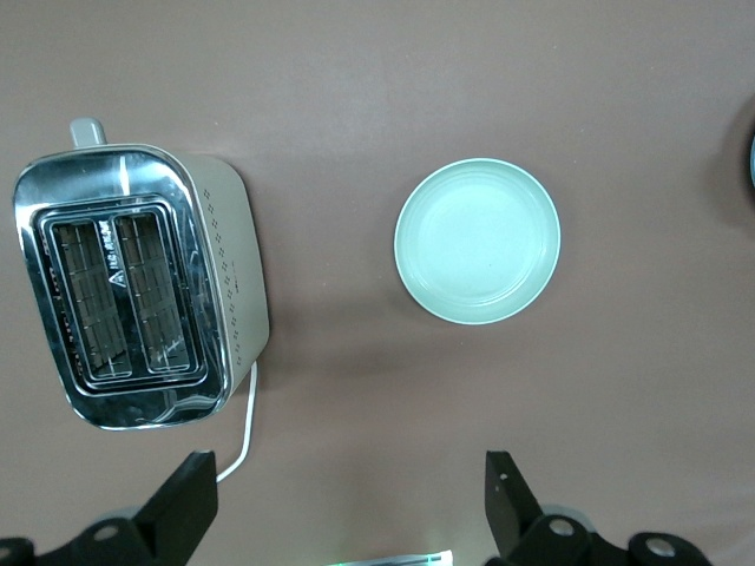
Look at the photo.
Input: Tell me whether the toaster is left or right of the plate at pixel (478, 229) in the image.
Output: left
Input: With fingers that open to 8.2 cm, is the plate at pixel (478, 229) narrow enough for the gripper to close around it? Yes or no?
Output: no
